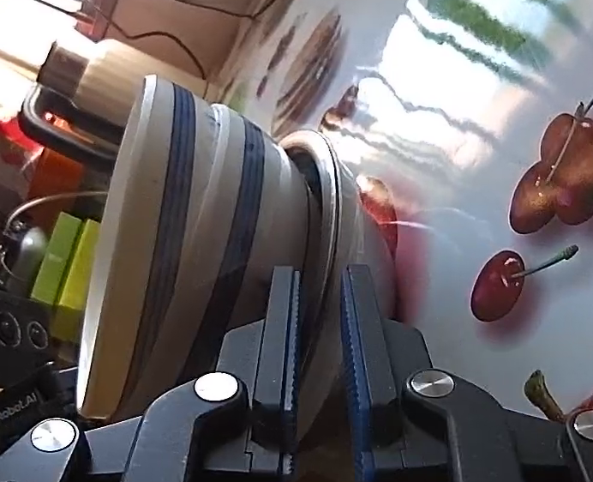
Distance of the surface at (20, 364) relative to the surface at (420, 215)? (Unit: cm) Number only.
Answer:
22.8
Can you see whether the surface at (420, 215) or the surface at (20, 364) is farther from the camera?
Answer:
surface at (20, 364)
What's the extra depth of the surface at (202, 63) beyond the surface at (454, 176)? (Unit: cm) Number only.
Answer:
68.2
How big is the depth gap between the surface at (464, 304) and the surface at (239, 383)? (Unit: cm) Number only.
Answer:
5.2
